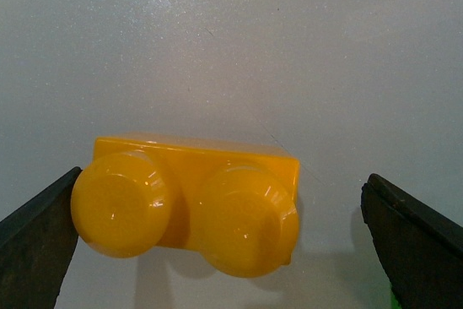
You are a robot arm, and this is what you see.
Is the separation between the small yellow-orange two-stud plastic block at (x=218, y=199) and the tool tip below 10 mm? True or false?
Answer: False.
